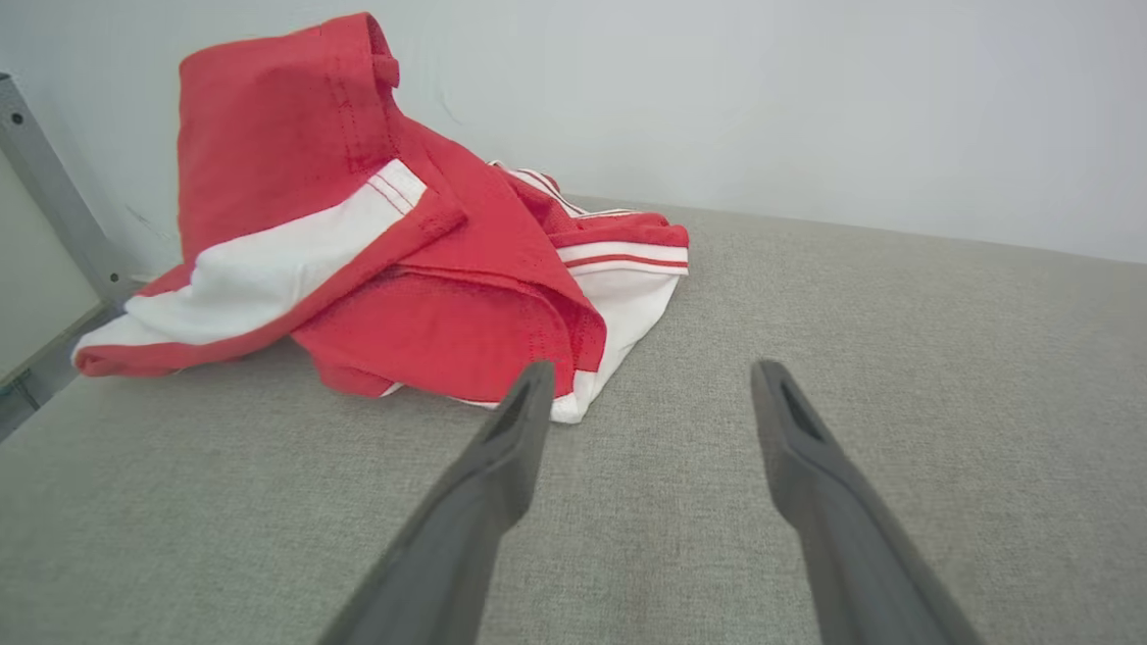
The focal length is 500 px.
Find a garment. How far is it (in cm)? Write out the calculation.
Pixel: (409, 254)
Opposite edges: (180, 190), (687, 239)
Apparent span = √((687 - 180)² + (239 - 190)²) = 509 px
Physical span ≈ 23.7 cm
Depth = focal length · physical span / apparent span = 500 · 23.7 / 509 = 23.3 cm
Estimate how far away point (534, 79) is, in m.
0.537
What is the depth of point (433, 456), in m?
0.215
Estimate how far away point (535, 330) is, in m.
0.226
